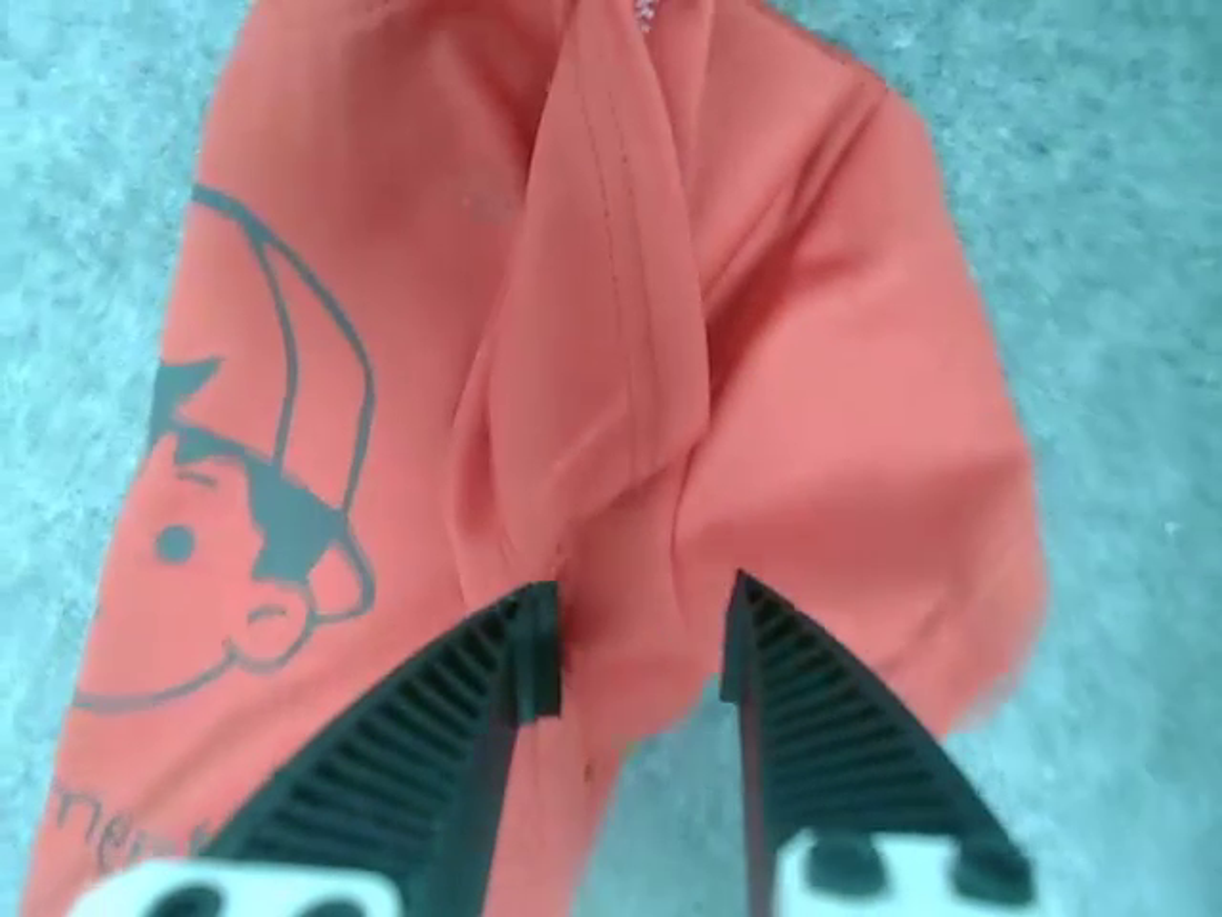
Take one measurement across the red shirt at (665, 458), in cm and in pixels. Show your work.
Physical span ≈ 20.4 cm
Opposite edges: (147, 456), (1030, 460)
Apparent span = √((1030 - 147)² + (460 - 456)²) = 883 px
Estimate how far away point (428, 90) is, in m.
0.193
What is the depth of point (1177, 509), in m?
0.195
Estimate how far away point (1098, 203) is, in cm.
18.8
